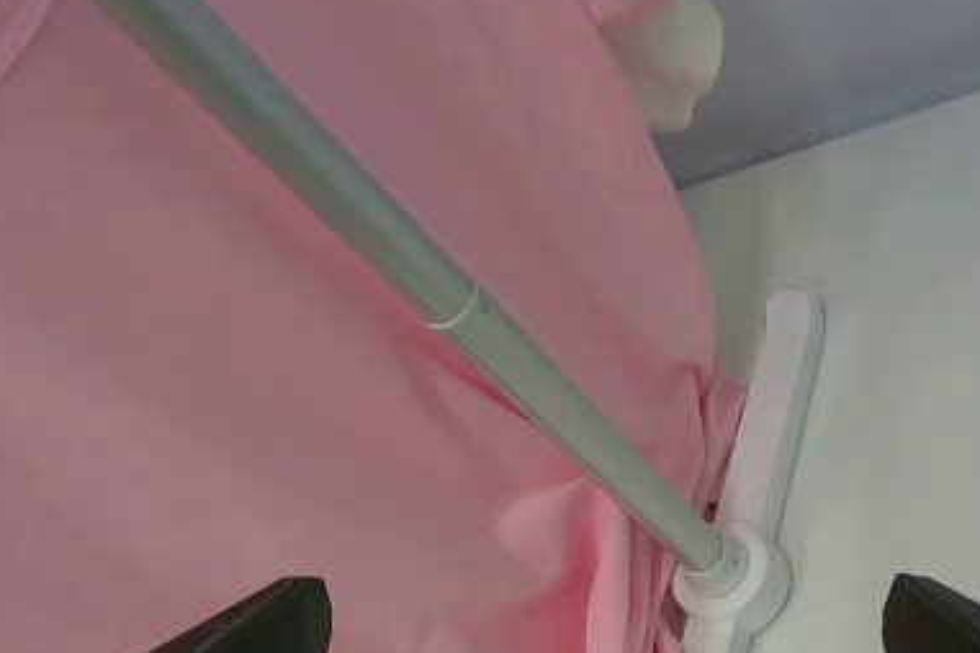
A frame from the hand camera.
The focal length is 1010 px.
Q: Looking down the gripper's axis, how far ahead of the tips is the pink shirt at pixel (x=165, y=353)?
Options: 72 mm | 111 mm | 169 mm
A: 169 mm
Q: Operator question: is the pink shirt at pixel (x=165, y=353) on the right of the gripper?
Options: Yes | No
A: No
